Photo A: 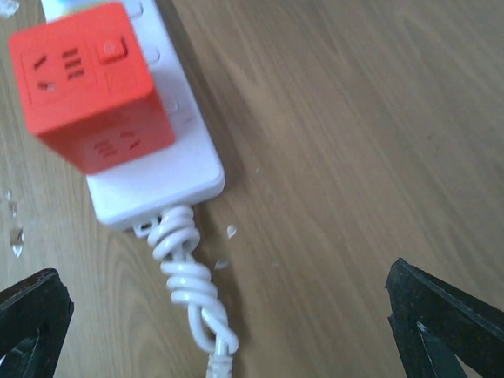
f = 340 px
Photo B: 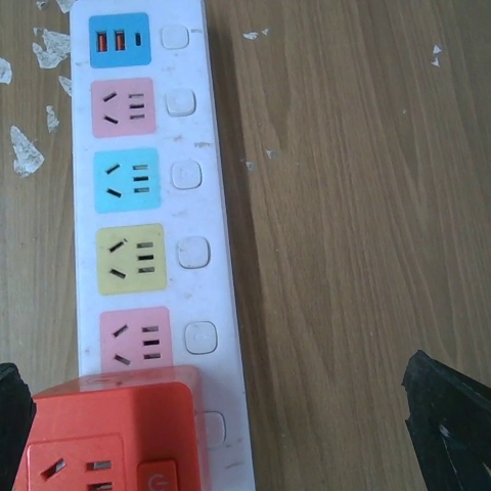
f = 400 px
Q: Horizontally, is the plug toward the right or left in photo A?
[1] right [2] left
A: 2
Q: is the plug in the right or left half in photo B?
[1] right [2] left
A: 2
